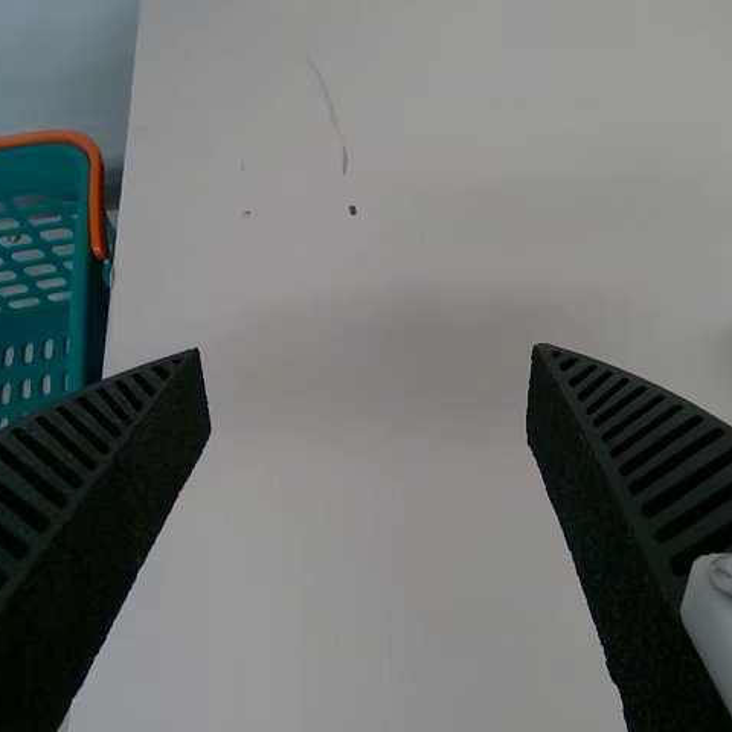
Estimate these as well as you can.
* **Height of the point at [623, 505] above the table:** 18 cm
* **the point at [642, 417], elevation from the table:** 17 cm
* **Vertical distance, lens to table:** 27 cm
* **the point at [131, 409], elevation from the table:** 16 cm
